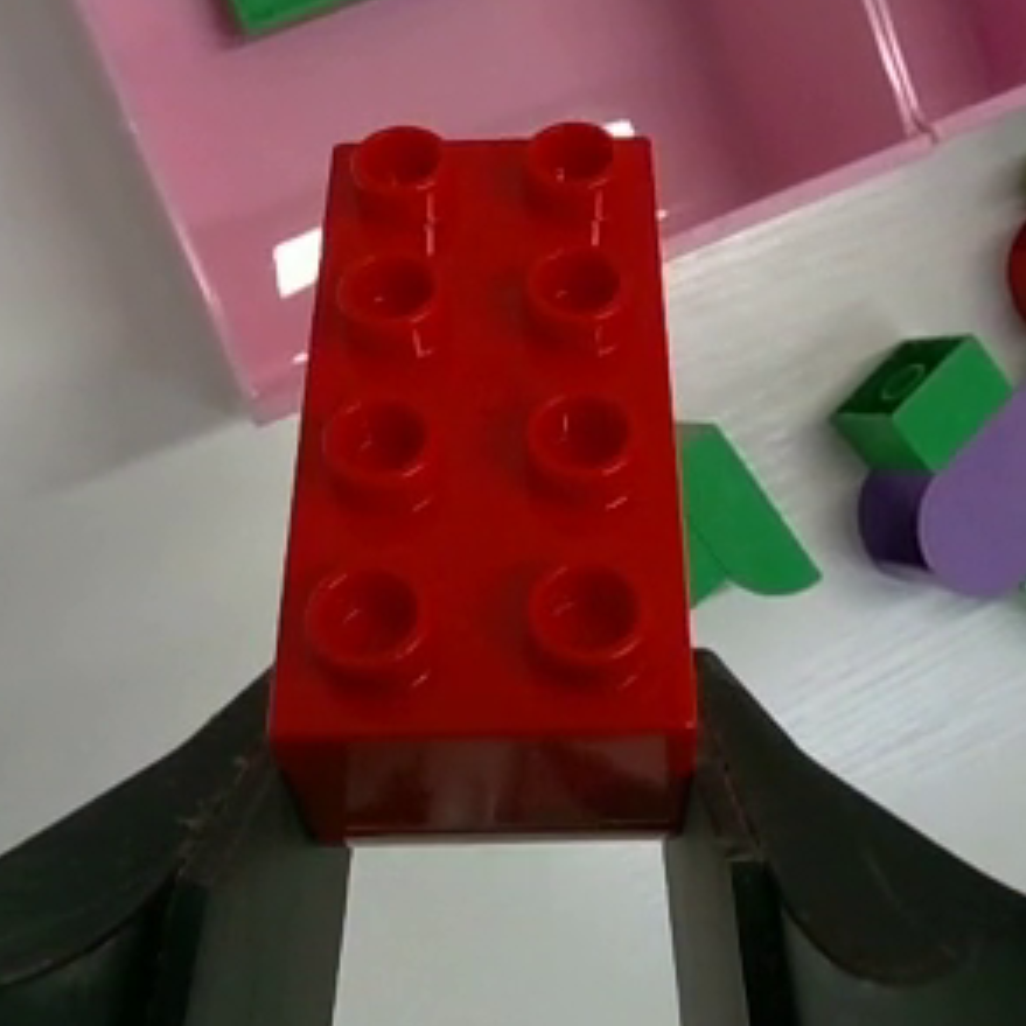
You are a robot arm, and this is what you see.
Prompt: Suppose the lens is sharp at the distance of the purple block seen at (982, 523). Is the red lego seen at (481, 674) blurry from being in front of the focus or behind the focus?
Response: in front of the focus

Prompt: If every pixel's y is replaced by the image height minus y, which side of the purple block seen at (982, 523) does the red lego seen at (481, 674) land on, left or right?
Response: left

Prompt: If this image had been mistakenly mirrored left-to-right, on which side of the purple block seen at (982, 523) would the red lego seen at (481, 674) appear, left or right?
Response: right

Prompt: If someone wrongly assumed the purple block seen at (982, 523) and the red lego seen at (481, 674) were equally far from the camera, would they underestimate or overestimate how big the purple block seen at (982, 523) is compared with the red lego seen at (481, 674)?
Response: underestimate

